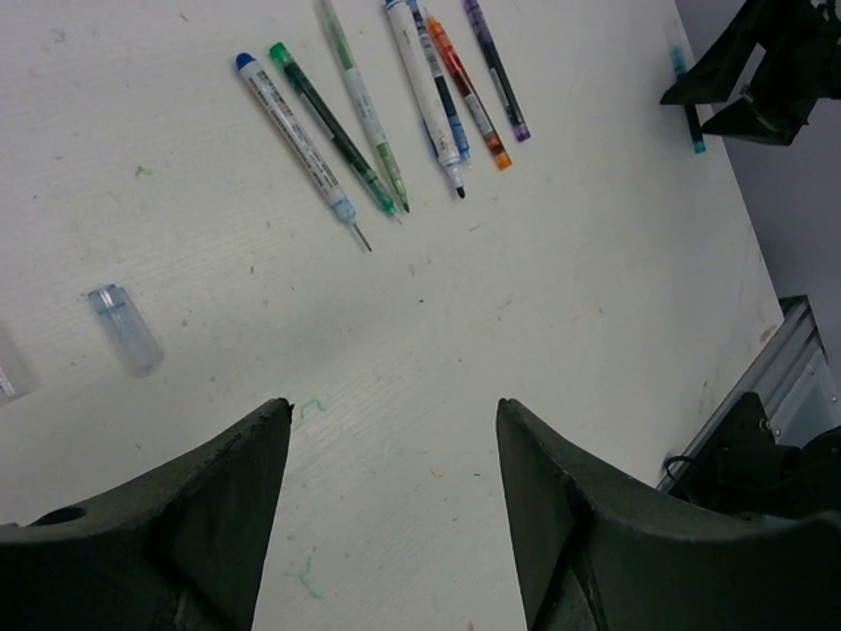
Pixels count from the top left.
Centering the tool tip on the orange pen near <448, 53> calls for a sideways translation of twenty-four millimetres to the right.
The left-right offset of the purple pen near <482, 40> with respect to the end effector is fifty-one millimetres to the right.
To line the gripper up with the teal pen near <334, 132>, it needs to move forty-six millimetres to the left.
